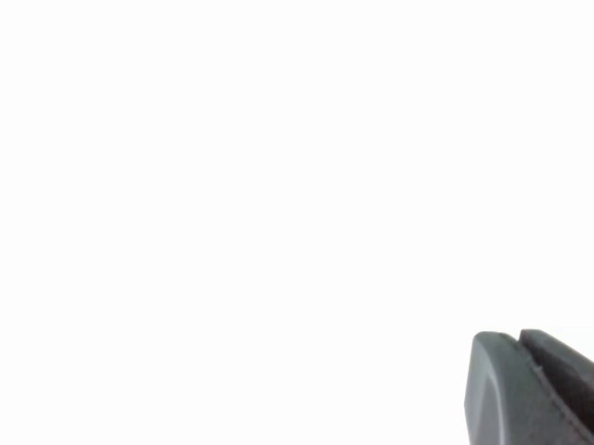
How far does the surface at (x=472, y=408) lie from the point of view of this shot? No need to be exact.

4 in.

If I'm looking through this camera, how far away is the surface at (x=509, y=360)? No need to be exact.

4 in.

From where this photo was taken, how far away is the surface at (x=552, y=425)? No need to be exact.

3 in.

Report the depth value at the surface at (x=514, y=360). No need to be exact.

4 in.

